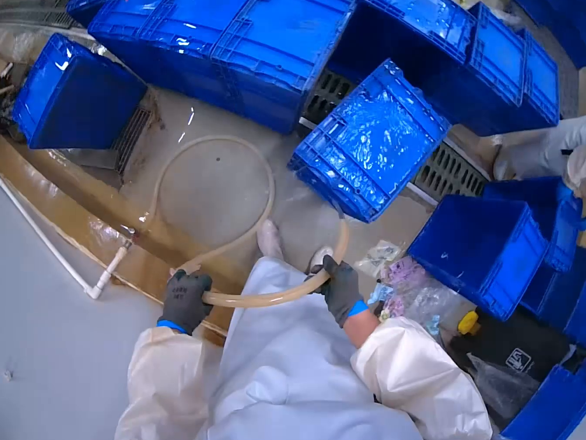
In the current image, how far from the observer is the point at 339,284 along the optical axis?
0.468m

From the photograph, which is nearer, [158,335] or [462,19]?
[158,335]

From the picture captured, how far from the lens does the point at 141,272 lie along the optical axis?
1.001 metres

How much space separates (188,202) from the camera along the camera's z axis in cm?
111.9

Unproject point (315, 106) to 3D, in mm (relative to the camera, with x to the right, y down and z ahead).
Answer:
(99, -522, 1158)

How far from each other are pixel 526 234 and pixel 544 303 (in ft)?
3.266

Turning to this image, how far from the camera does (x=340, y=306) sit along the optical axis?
449 millimetres

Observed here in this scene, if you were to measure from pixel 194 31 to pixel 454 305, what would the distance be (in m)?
1.710

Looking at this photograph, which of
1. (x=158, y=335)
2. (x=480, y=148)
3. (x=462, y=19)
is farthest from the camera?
(x=480, y=148)

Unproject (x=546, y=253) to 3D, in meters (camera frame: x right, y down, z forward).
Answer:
(1.009, 0.126, 0.706)

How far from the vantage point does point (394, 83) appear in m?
0.613

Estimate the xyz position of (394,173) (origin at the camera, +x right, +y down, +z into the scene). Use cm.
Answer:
(25.8, -12.0, 64.9)

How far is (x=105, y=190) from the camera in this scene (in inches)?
44.20

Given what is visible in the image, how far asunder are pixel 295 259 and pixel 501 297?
3.043 ft

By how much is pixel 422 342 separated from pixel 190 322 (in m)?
0.381

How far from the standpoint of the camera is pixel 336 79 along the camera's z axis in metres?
1.156

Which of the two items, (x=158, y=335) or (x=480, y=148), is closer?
(x=158, y=335)

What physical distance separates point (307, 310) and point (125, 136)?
1.217m

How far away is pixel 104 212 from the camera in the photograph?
106.7cm

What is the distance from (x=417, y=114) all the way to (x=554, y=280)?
5.406 feet

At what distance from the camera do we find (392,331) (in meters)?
0.359

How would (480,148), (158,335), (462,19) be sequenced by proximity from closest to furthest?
(158,335)
(462,19)
(480,148)
